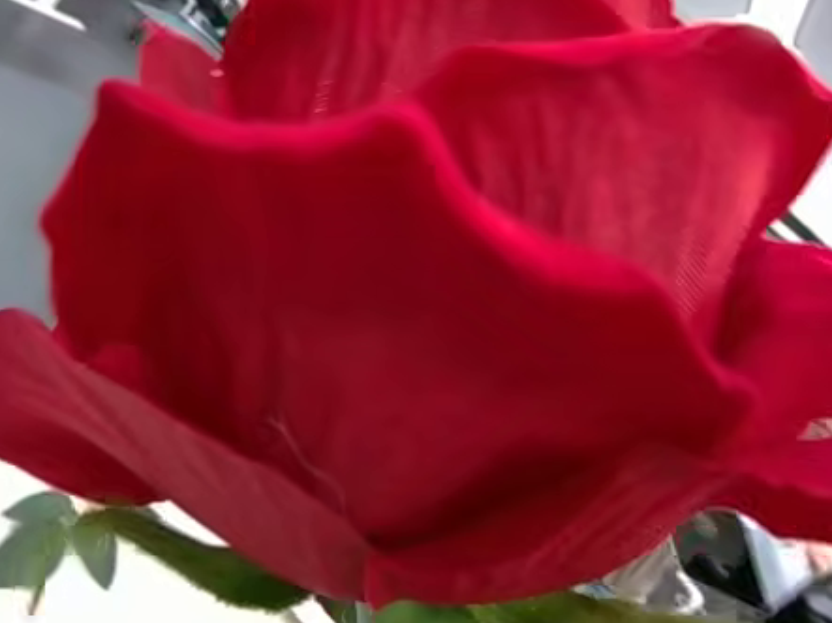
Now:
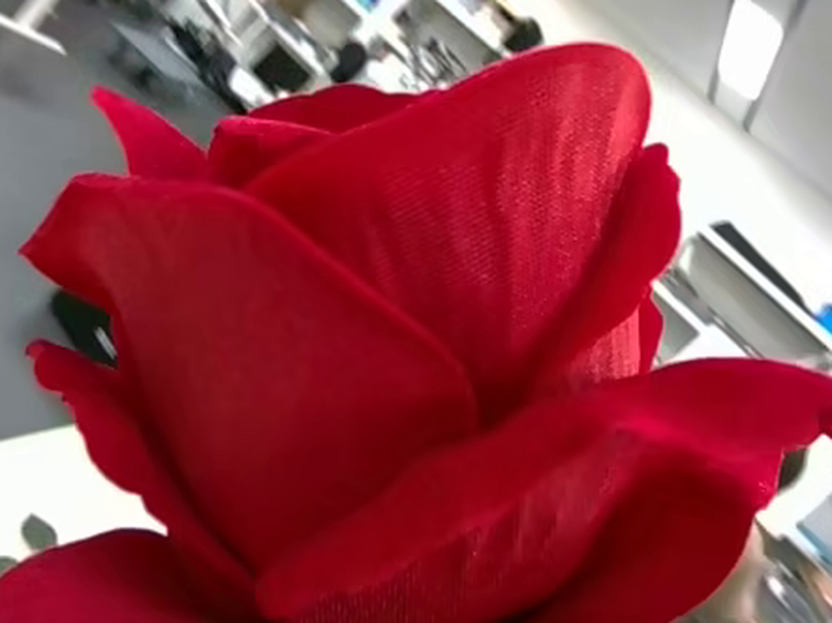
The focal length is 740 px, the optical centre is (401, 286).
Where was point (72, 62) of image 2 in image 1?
[93, 40]
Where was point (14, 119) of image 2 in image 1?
[39, 97]
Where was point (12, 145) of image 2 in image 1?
[38, 122]
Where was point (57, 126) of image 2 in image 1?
[81, 103]
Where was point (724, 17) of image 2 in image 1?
out of view
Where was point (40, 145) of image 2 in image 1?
[65, 122]
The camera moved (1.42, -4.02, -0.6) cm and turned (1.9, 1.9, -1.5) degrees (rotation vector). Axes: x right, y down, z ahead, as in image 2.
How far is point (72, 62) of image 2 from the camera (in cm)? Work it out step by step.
Match in image 1: (93, 40)
Lens distortion: small
Without the rotation = (93, 40) rotated by (-1.9, -1.9, 1.5) degrees = (74, 55)
Parallax in y = 55 - 62 = -7 px, too small to triangulate
Depth ~ 452.7 cm
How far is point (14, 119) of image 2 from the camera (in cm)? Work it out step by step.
Match in image 1: (39, 97)
Lens distortion: small
Without the rotation = (39, 97) rotated by (-1.9, -1.9, 1.5) degrees = (16, 110)
Parallax in y = 110 - 119 = -9 px, too small to triangulate
Depth ~ 330.6 cm
